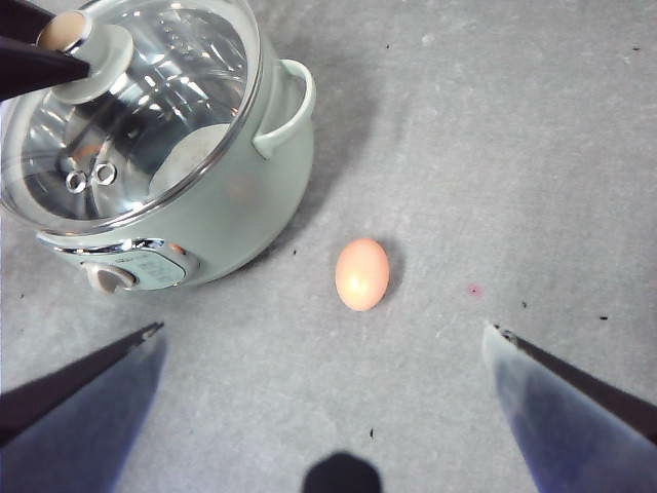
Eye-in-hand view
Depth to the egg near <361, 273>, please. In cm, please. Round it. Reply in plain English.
From where the picture was taken, the egg near <361, 273> is about 35 centimetres away.
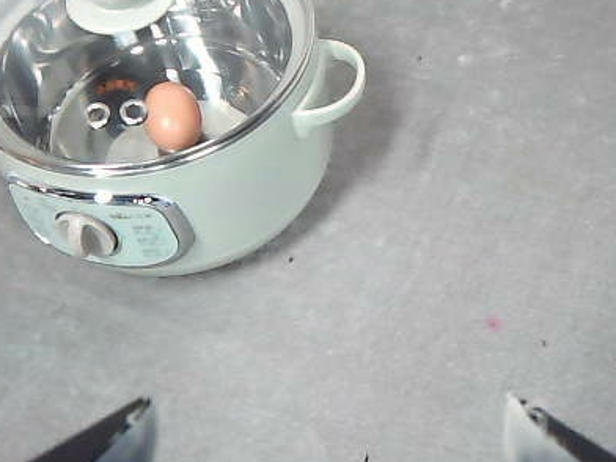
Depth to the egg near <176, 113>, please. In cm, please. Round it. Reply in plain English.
From where the picture was taken, the egg near <176, 113> is about 52 centimetres away.
